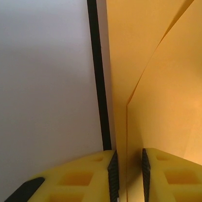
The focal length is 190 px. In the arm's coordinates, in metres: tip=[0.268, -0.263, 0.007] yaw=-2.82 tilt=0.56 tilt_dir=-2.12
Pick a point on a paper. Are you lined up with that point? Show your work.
Paper: pixel (186, 80)
Spot straight below the gripper: (129, 156)
Gap right in the image ≈ 0.033 m
Gap up in the image ≈ 0.035 m
Image right, in the arm's axes = (cos(yaw), sin(yaw)) = (cos(-2.82), sin(-2.82)) = (-0.949, -0.316)
Image up, in the arm's axes = (-sin(yaw), cos(yaw)) = (0.316, -0.949)
Move = gap right × image right + gap up × image up = 0.033 × (-0.949, -0.316) + 0.035 × (0.316, -0.949) = (-0.020, -0.044) m
Goal = tip + move = (0.268, -0.263) + (-0.020, -0.044) = (0.248, -0.307) m
Distance to move = √((-0.020)² + (-0.044)²) = 0.048 m
Lined up (within 0.02 m)? 0.048 ≥ 0.02, so no
